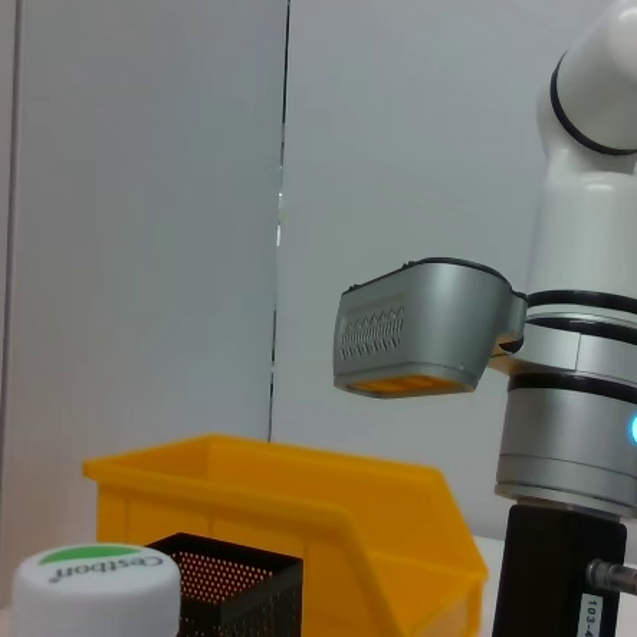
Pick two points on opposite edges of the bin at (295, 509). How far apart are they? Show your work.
Actual size ≈ 24.4 cm
Edge pixels: (97, 510), (487, 570)
Size in pixels = √((487 − 97)² + (570 − 510)²) = 395 px
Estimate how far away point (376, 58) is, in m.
0.948
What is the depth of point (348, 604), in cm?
45.3
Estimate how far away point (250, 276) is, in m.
0.933
